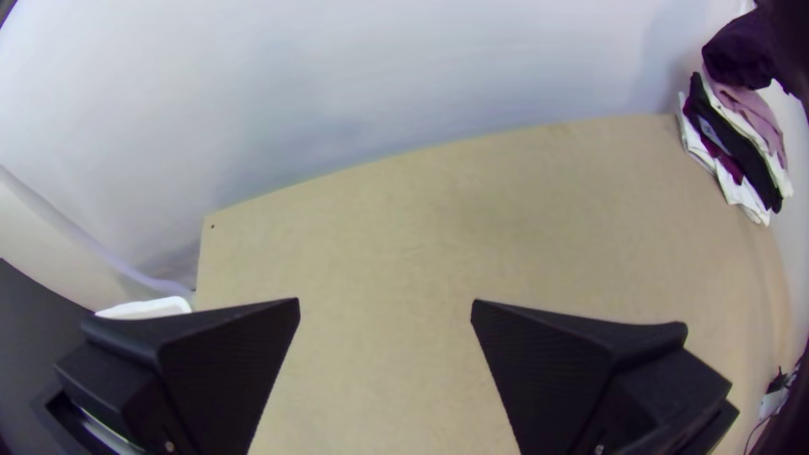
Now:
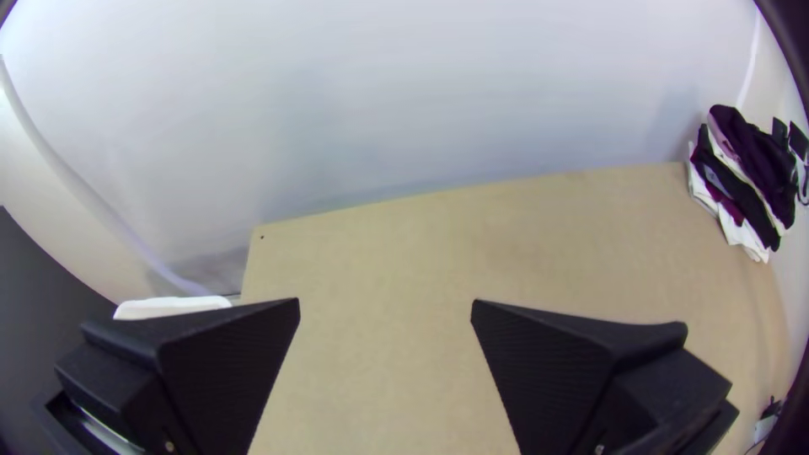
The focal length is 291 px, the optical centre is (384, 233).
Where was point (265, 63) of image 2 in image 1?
[192, 37]
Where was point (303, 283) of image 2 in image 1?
[257, 276]
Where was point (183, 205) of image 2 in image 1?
[136, 202]
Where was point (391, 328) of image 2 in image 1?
[354, 322]
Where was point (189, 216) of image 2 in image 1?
[144, 213]
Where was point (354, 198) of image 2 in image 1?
[311, 173]
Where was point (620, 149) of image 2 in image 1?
[607, 104]
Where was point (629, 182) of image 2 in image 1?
[621, 139]
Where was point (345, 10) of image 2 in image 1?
out of view
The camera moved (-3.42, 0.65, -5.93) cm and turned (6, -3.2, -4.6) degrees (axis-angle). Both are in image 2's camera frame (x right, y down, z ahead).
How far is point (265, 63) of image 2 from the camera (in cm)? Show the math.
In image 1: (192, 37)
Lens distortion: too large to triangulate
Depth ~ 33.0 cm
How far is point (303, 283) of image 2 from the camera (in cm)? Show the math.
In image 1: (257, 276)
Lens distortion: too large to triangulate
Depth ~ 41.8 cm
